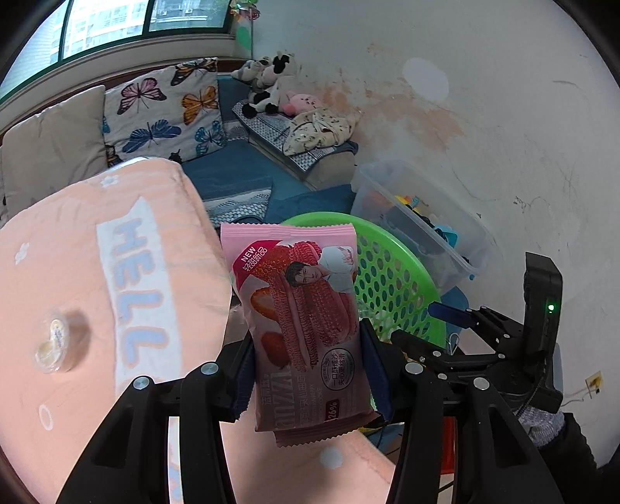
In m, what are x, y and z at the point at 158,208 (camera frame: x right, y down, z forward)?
(-0.218, -0.080, 0.289)

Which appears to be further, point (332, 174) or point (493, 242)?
point (332, 174)

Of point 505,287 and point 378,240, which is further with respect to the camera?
point 505,287

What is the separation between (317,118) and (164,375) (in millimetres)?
976

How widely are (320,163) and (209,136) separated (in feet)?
1.83

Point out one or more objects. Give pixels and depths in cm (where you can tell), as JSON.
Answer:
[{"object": "pink snack wrapper", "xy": [302, 310], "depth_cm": 10.4}, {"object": "peach blanket", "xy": [78, 271]}, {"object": "green basket", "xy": [391, 271], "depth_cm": 37.6}, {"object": "small clear plastic cup", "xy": [54, 341]}]

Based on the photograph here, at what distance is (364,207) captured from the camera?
0.66 metres

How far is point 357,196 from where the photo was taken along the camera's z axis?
664mm

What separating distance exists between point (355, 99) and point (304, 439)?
1.08 metres

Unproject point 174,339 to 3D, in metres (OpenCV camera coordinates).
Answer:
(-0.128, 0.072, 0.193)

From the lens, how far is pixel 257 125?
99.2 centimetres

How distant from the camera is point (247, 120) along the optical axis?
3.316 feet

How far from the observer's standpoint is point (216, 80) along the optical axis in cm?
81.3

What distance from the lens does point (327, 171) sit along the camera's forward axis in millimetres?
884

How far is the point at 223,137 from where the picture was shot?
1018 mm

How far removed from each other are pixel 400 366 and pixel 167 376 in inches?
7.73

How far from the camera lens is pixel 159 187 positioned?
31.6 centimetres

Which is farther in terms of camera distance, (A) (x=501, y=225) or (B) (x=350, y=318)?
(A) (x=501, y=225)
